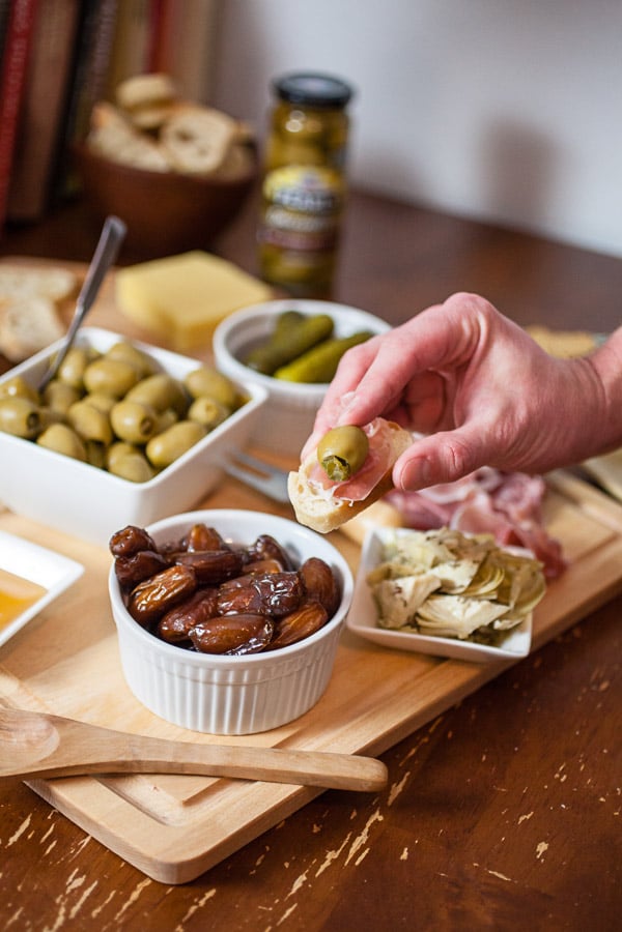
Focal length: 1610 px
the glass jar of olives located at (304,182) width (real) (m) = 0.051
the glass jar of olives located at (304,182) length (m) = 0.143
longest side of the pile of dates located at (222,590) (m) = 0.096
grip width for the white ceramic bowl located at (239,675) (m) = 0.102
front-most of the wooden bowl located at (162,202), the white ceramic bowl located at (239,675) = white ceramic bowl
